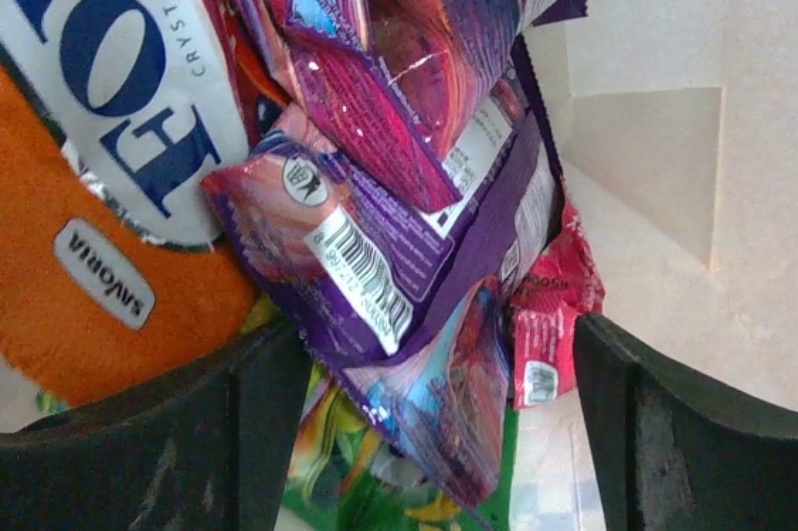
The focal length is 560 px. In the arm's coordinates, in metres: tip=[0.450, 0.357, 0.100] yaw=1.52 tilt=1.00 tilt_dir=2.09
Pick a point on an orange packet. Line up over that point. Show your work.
Orange packet: pixel (114, 299)
Going straight down, the gripper lands at: (428, 305)
Error right in the picture ≈ -0.067 m
Error up in the picture ≈ 0.023 m
Picture right, in the arm's axes = (cos(yaw), sin(yaw)) = (cos(1.52), sin(1.52)) = (0.051, 0.999)
Picture up, in the arm's axes = (-sin(yaw), cos(yaw)) = (-0.999, 0.051)
Move = error right × picture right + error up × picture up = -0.067 × (0.051, 0.999) + 0.023 × (-0.999, 0.051) = (-0.026, -0.066) m
New position = tip + move = (0.450, 0.357) + (-0.026, -0.066) = (0.424, 0.291) m
Distance to move = √((-0.026)² + (-0.066)²) = 0.071 m
Lined up before moving (within 0.02 m)? 0.071 ≥ 0.02, so no
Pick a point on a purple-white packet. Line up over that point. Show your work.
Purple-white packet: pixel (411, 257)
Going straight down, the gripper lands at: (428, 305)
Error right in the picture ≈ -0.001 m
Error up in the picture ≈ 0.013 m
Picture right, in the arm's axes = (cos(yaw), sin(yaw)) = (cos(1.52), sin(1.52)) = (0.051, 0.999)
Picture up, in the arm's axes = (-sin(yaw), cos(yaw)) = (-0.999, 0.051)
Move = error right × picture right + error up × picture up = -0.001 × (0.051, 0.999) + 0.013 × (-0.999, 0.051) = (-0.013, 0.000) m
New position = tip + move = (0.450, 0.357) + (-0.013, 0.000) = (0.437, 0.357) m
Distance to move = √((-0.013)² + 0.000²) = 0.013 m
Lined up before moving (within 0.02 m)? 0.013 < 0.02, so yes
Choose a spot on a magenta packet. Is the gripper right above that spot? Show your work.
Magenta packet: pixel (556, 313)
Going straight down, the gripper lands at: (428, 305)
Error right in the picture ≈ 0.055 m
Error up in the picture ≈ -0.023 m
Picture right, in the arm's axes = (cos(yaw), sin(yaw)) = (cos(1.52), sin(1.52)) = (0.051, 0.999)
Picture up, in the arm's axes = (-sin(yaw), cos(yaw)) = (-0.999, 0.051)
Move = error right × picture right + error up × picture up = 0.055 × (0.051, 0.999) + (-0.023) × (-0.999, 0.051) = (0.026, 0.054) m
New position = tip + move = (0.450, 0.357) + (0.026, 0.054) = (0.476, 0.411) m
Distance to move = √(0.026² + 0.054²) = 0.060 m
Lined up (within 0.02 m)? 0.060 ≥ 0.02, so no
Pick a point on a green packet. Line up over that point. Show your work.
Green packet: pixel (411, 518)
Going straight down, the gripper lands at: (428, 305)
Error right in the picture ≈ -0.008 m
Error up in the picture ≈ -0.076 m
Picture right, in the arm's axes = (cos(yaw), sin(yaw)) = (cos(1.52), sin(1.52)) = (0.051, 0.999)
Picture up, in the arm's axes = (-sin(yaw), cos(yaw)) = (-0.999, 0.051)
Move = error right × picture right + error up × picture up = -0.008 × (0.051, 0.999) + (-0.076) × (-0.999, 0.051) = (0.076, -0.012) m
New position = tip + move = (0.450, 0.357) + (0.076, -0.012) = (0.526, 0.345) m
Distance to move = √(0.076² + (-0.012)²) = 0.077 m
Lined up before moving (within 0.02 m)? 0.077 ≥ 0.02, so no
